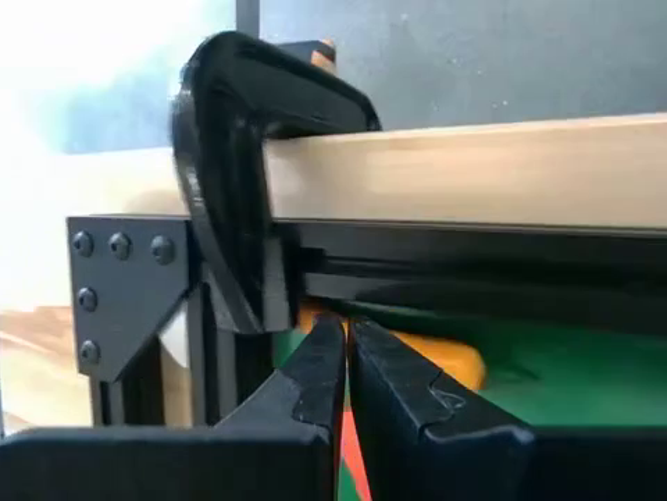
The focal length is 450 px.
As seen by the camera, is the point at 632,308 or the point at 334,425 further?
the point at 632,308

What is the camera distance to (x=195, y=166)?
10.6cm

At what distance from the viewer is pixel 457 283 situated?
0.331ft

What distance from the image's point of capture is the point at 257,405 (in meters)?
0.063

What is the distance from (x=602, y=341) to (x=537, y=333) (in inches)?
0.53

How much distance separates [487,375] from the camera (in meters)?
0.119

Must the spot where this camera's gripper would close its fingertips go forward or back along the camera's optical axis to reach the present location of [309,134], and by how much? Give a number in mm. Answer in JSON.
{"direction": "forward", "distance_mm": 27}

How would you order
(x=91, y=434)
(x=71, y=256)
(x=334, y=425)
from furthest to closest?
(x=71, y=256) → (x=334, y=425) → (x=91, y=434)

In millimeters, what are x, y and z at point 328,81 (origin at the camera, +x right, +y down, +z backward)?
(-2, -55, -147)

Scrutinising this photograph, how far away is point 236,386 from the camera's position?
0.134 metres

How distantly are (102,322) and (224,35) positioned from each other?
105mm

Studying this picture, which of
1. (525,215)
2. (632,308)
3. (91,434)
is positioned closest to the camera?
(91,434)

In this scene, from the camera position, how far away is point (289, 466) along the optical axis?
0.036 m

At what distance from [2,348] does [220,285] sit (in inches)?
7.78

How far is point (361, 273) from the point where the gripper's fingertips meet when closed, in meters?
0.015

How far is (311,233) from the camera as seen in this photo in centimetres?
11.5

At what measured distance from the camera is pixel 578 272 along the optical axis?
0.093 metres

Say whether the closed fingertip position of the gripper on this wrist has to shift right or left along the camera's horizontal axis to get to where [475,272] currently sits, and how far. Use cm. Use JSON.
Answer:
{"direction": "right", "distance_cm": 2.8}

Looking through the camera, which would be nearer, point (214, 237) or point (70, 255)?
point (214, 237)

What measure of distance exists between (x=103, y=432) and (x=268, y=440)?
0.014 meters

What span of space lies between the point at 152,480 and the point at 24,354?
0.243 meters

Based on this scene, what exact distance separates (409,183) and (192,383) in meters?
0.092

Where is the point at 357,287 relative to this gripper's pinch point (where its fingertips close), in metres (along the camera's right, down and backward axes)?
(0.003, -0.011, -0.002)

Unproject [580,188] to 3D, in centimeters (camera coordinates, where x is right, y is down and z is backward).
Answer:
(5.5, -1.4, -10.4)

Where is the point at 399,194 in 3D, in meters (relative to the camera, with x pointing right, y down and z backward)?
(0.018, -0.015, -0.124)

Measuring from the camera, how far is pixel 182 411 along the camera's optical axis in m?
0.174
